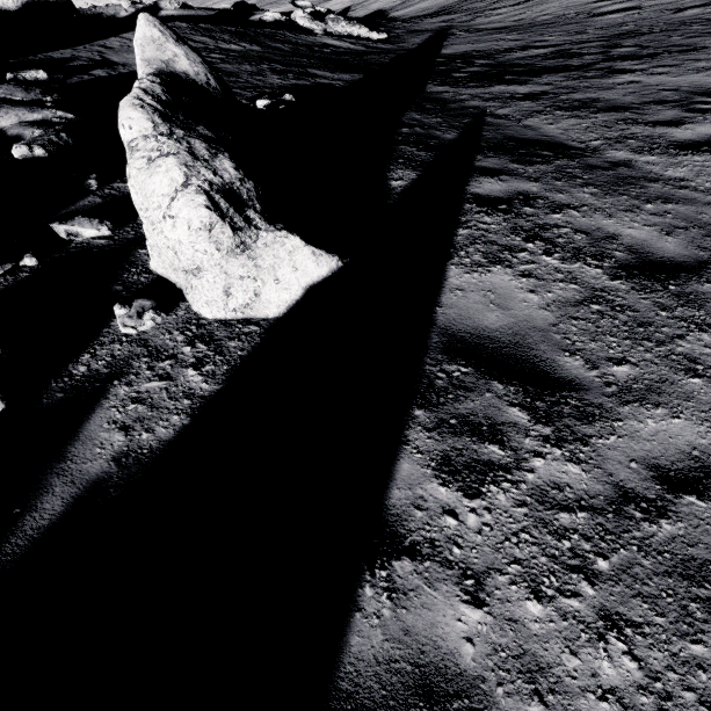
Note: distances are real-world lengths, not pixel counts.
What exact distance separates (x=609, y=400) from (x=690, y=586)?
136 centimetres

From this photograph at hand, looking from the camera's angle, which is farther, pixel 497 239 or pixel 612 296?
pixel 497 239

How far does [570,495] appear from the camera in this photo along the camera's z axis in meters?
2.69

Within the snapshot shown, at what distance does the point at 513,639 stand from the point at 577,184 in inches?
239

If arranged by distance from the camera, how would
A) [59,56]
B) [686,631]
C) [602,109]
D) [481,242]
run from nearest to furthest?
1. [686,631]
2. [481,242]
3. [602,109]
4. [59,56]

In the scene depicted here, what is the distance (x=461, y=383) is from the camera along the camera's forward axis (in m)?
3.37

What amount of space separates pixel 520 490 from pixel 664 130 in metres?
8.04

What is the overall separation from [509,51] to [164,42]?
1365 centimetres

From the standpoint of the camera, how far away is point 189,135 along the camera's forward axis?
3.51 metres

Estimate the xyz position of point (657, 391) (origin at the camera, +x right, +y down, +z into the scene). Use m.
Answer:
(2.60, 0.31, 3.22)

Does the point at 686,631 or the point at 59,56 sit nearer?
the point at 686,631

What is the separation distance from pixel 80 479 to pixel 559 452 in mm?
3631

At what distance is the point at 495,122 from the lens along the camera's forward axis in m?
8.05

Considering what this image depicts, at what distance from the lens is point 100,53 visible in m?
11.7

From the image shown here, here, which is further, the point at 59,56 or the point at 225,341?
the point at 59,56

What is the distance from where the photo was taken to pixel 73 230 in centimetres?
461

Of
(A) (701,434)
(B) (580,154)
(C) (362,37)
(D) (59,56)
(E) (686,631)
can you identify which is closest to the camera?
(E) (686,631)

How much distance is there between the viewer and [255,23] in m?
19.4

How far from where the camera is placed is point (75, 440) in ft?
9.62

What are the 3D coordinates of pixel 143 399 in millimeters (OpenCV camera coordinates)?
(-1844, 382, 3206)

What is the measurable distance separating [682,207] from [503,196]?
7.85 ft

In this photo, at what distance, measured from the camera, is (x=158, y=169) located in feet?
10.8

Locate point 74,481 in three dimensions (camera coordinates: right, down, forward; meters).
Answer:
(-2.07, 0.93, 2.72)
